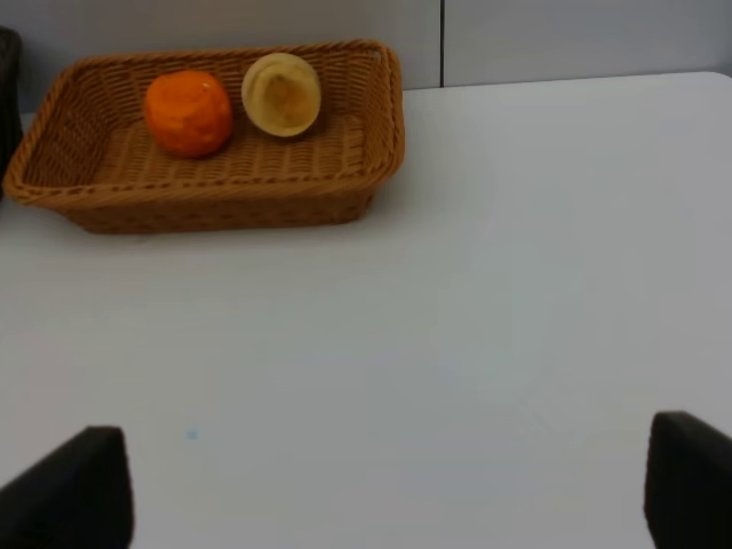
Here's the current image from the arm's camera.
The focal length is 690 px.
### On which side, left or right, of the fingers is the tan basket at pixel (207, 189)? Answer in a sentence.
Aligning the TCP with the tan basket requires a shift to the left.

### How far back from the lens is the tan basket? Answer in a sentence.
The picture puts the tan basket at a depth of 18.7 in.

